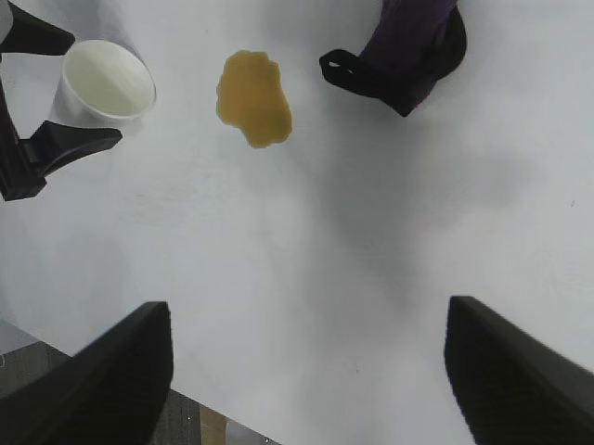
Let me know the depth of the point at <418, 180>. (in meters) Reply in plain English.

Measured from the camera, the point at <418, 180> is 0.290 meters away.

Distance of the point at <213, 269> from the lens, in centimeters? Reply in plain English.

From the viewpoint of this photo, the point at <213, 269> is 38.6 centimeters away.

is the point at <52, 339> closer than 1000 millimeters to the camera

Yes.

